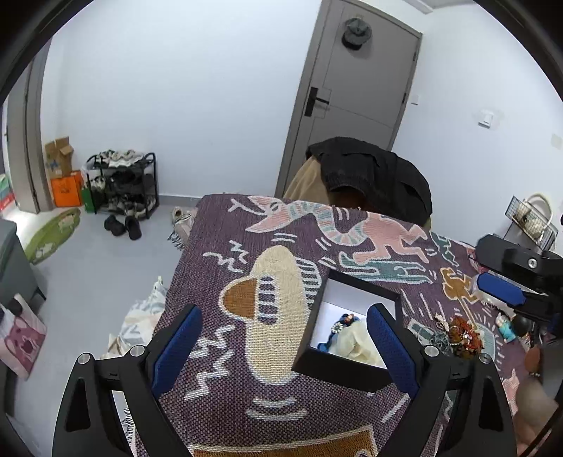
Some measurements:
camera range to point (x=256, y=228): 39.1 cm
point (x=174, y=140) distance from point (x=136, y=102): 48.1 cm
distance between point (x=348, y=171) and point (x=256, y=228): 36.3 cm
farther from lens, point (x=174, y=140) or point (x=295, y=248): Point (x=174, y=140)
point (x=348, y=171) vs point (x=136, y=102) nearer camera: Point (x=348, y=171)
